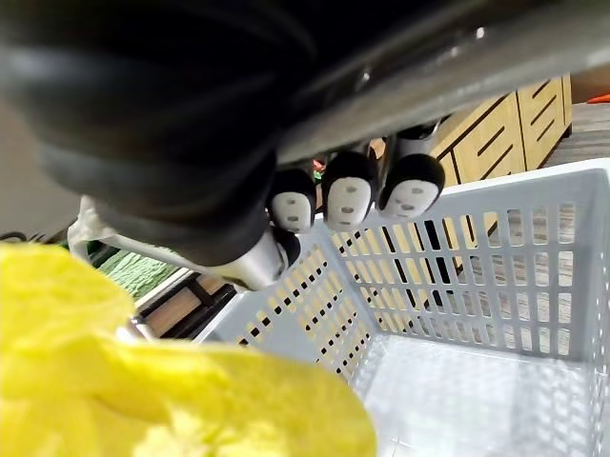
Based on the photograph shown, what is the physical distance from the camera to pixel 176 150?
5.3 cm

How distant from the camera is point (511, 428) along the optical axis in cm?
25.2

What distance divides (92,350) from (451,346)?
0.340 m

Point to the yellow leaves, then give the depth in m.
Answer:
[143,399], 0.093 m

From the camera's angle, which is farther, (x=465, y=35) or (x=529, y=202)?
(x=529, y=202)

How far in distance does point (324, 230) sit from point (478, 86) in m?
0.275

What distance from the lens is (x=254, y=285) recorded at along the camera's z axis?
0.103 m

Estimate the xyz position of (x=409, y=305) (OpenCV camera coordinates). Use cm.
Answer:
(13.0, 7.6, 33.2)

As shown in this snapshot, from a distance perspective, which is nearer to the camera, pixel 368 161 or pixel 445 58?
pixel 445 58

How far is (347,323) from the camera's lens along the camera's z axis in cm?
34.3

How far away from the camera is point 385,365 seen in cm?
33.8

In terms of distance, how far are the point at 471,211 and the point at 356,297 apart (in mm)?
178

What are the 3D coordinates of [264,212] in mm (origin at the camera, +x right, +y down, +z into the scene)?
(-9, -8, 80)

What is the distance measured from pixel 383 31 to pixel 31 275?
0.449 ft

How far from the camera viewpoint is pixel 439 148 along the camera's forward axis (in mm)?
821

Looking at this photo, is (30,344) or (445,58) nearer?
(445,58)

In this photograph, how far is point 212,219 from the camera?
6.8 cm

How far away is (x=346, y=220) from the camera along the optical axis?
10.7 cm
